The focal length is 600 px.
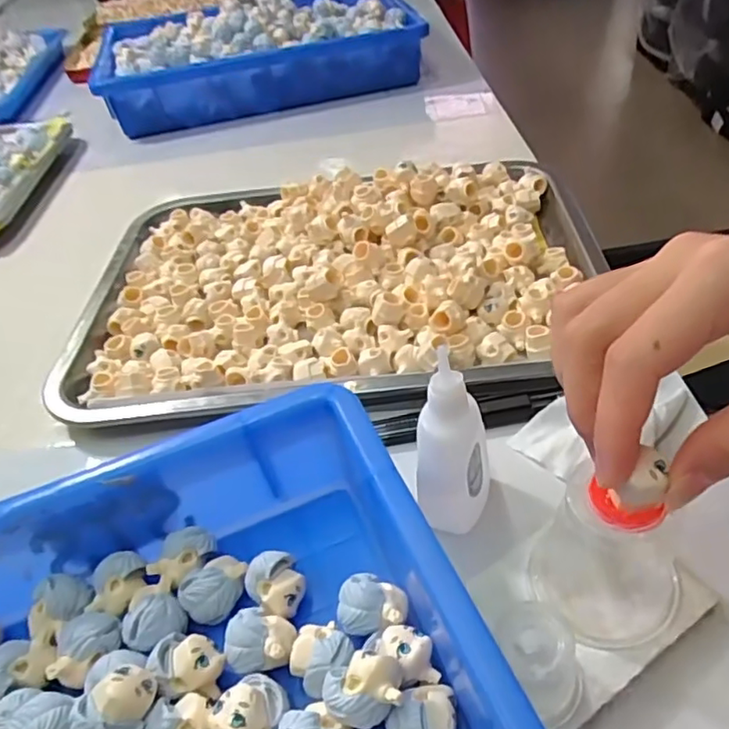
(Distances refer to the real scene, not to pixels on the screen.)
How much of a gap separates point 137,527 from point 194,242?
26.7 centimetres

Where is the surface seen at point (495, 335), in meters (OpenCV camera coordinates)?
(0.079, -0.017, 0.352)

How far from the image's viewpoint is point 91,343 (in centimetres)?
41.8

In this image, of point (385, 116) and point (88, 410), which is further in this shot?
point (385, 116)

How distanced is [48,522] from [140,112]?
558 mm

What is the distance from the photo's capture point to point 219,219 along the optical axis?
1.629 ft

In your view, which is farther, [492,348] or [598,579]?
[492,348]

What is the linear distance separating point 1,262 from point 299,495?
40.2 cm

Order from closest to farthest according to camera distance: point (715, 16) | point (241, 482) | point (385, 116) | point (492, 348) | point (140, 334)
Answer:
point (241, 482) < point (492, 348) < point (140, 334) < point (385, 116) < point (715, 16)

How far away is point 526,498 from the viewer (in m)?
0.285

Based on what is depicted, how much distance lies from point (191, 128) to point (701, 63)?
229.8 cm

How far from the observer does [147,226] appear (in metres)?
0.510

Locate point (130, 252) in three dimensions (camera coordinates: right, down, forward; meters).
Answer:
(-0.182, -0.086, 0.497)

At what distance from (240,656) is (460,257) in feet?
0.857

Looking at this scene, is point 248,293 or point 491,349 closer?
point 491,349

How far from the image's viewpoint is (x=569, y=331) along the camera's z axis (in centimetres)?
19.5

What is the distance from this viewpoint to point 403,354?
350mm

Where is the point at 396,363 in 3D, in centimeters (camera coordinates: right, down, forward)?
(2.0, 0.0, 35.4)

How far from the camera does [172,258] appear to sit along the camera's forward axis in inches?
18.52

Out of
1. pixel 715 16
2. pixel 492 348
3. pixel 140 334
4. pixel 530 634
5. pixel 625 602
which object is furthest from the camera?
pixel 715 16

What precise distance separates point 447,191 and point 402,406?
7.78 inches

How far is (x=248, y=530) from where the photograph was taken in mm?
292

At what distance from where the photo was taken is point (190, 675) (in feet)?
0.730
